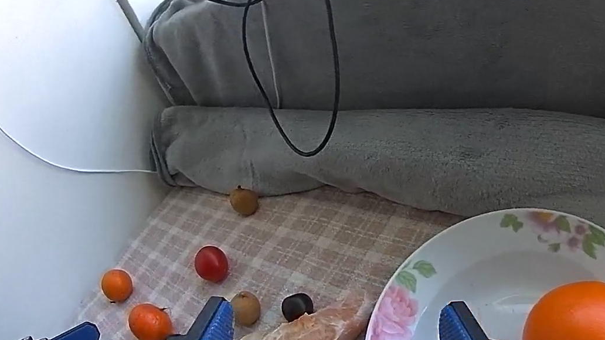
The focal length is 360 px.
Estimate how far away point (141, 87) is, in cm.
41.6
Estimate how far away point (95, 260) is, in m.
0.40
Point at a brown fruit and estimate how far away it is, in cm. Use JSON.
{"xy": [244, 306], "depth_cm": 26.3}
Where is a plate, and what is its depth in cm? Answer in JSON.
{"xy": [495, 261], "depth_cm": 21.6}
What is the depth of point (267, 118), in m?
0.35
